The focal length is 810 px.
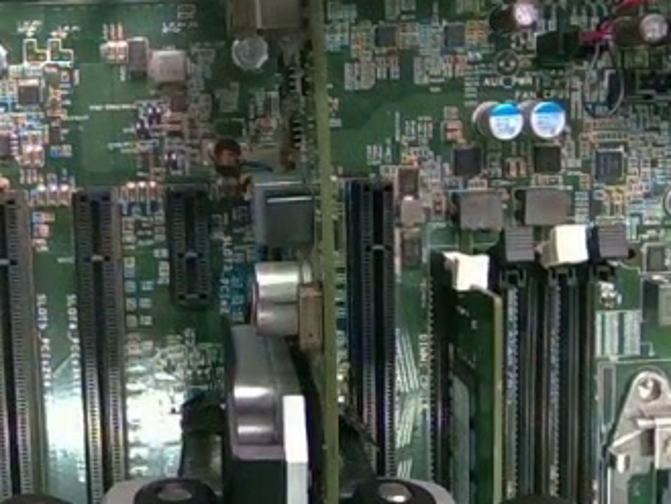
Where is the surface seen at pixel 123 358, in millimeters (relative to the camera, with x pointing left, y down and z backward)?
(49, 24, -182)

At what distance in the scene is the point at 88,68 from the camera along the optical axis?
6.71 inches

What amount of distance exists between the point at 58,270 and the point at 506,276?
99 millimetres

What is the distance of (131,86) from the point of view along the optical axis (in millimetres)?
173

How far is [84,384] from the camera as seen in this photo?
0.18m

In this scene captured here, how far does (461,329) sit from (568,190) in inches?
1.69

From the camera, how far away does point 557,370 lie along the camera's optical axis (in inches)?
7.78

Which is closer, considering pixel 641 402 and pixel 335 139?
pixel 335 139

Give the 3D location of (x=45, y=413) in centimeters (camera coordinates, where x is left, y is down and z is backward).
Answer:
(6.6, 3.7, -18.1)

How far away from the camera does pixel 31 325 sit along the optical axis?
0.18m

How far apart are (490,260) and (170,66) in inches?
3.25

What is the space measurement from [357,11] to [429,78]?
0.073ft

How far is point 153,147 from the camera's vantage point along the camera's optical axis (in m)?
0.18

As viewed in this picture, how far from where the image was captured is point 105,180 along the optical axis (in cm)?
17.5

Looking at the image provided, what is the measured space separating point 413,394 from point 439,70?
75mm

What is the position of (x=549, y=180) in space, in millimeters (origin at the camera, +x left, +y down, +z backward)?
(-49, -17, -193)

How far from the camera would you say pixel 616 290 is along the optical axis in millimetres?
200

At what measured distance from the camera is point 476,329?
0.568ft

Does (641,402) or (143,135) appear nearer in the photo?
(143,135)

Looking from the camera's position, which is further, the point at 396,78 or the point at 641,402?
the point at 641,402

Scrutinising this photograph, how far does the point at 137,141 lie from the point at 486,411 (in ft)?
0.30
